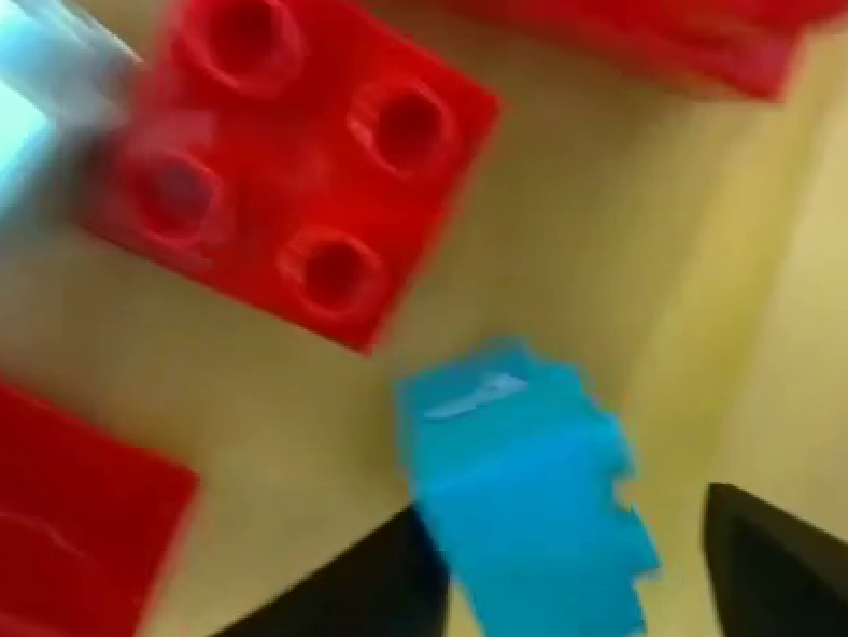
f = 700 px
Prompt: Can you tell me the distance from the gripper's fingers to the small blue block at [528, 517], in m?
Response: 0.032 meters

